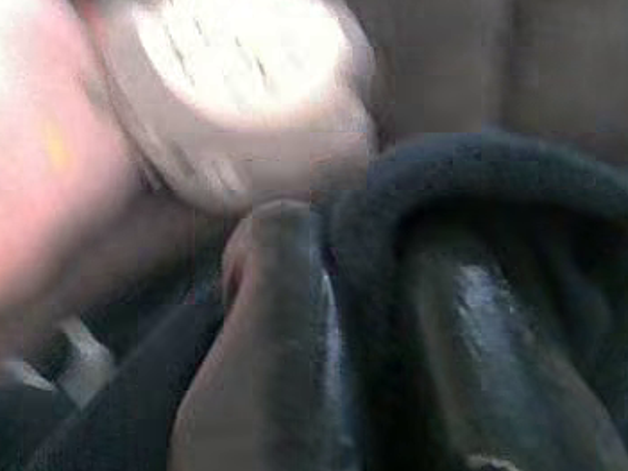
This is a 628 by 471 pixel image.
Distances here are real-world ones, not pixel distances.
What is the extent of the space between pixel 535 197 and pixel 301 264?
30 mm

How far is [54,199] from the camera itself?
0.749 m

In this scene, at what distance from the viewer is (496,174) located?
0.263ft

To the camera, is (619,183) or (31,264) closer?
(619,183)

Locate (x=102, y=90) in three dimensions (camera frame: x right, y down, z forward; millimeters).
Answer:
(-235, -161, 792)

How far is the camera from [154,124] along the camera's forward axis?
0.749 m

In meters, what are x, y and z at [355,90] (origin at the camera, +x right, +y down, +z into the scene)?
(0.046, -0.166, 0.845)

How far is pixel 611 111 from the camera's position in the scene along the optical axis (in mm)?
891

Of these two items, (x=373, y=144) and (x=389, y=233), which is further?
(x=373, y=144)

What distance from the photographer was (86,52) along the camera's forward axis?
81.3cm

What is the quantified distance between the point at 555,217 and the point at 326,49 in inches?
27.84

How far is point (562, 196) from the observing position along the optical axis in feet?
0.271

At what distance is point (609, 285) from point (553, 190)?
0.013 metres

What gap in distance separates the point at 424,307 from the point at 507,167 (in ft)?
0.077

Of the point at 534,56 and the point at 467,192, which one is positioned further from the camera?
the point at 534,56

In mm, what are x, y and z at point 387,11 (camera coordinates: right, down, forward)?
(89, -274, 908)

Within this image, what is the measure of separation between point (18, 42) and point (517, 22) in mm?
577

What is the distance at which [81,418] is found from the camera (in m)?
0.095

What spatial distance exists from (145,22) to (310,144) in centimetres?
22.4

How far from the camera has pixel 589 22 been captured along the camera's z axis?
0.878 m

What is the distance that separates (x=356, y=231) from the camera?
73mm
